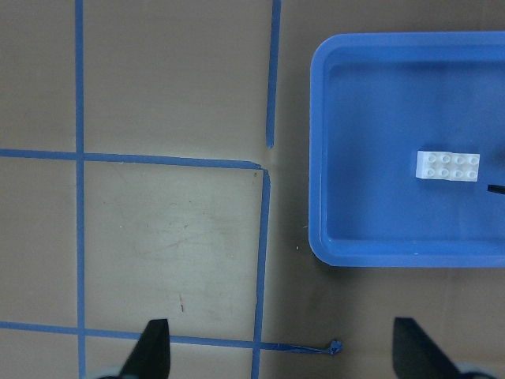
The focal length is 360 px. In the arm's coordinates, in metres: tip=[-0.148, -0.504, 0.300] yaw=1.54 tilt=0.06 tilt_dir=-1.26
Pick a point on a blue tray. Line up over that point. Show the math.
Blue tray: at (393, 95)
Spot straight below the gripper: (277, 205)
Error right in the picture ≈ 0.140 m
Error up in the picture ≈ 0.134 m
Picture right, in the arm's axes = (cos(yaw), sin(yaw)) = (cos(1.54), sin(1.54)) = (0.031, 1.000)
Picture up, in the arm's axes = (-sin(yaw), cos(yaw)) = (-1.000, 0.031)
Move = error right × picture right + error up × picture up = 0.140 × (0.031, 1.000) + 0.134 × (-1.000, 0.031) = (-0.130, 0.144) m
Target = tip + move = (-0.148, -0.504) + (-0.130, 0.144) = (-0.278, -0.360) m
Length of the move = √((-0.130)² + 0.144²) = 0.194 m
Already lined up (within 0.02 m)? 0.194 ≥ 0.02, so no
